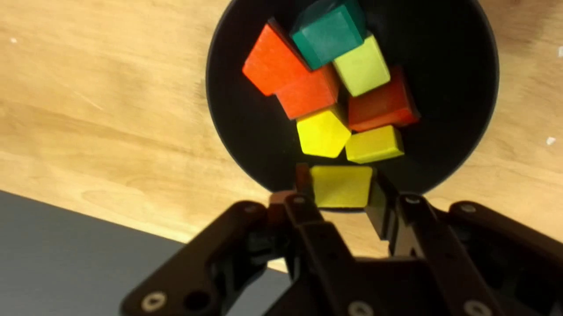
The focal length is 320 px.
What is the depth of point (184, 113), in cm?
30.1
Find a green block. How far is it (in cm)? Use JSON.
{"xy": [330, 37], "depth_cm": 19.3}
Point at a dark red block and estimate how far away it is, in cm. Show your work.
Location: (382, 103)
Edge pixels: (348, 114), (410, 93)
Span in pixels = sqrt((410 - 348)**2 + (114 - 93)**2) = 65 px
True span ~ 4.3 cm
Depth = focal length * true span / span in pixels = 320 * 4.3 / 65 = 21.2 cm
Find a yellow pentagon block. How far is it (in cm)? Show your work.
Location: (323, 134)
Edge pixels: (300, 144), (346, 126)
Span in pixels = sqrt((346 - 300)**2 + (144 - 126)**2) = 49 px
True span ~ 3.7 cm
Depth = focal length * true span / span in pixels = 320 * 3.7 / 49 = 24.2 cm
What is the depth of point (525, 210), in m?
0.288
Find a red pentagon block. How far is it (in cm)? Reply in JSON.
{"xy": [274, 63], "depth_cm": 20.5}
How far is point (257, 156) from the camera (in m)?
0.248
